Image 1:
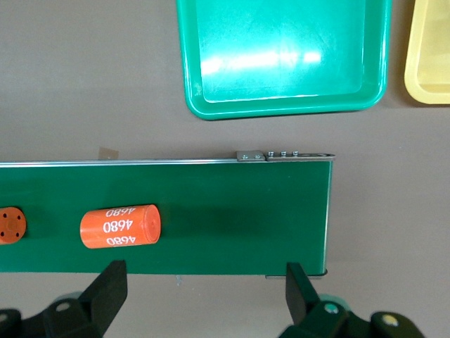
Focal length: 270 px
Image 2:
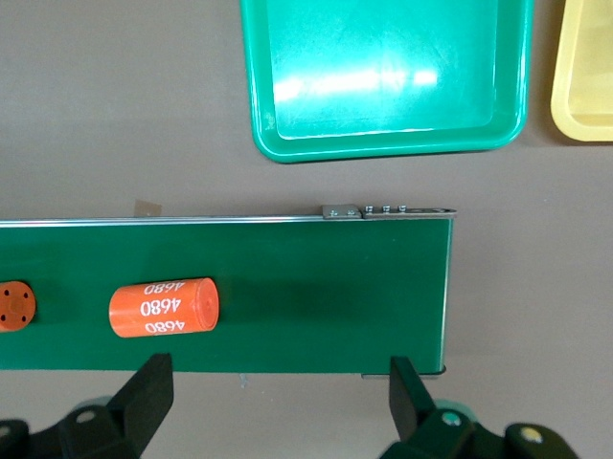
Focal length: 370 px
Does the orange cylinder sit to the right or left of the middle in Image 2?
left
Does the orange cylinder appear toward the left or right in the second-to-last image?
left
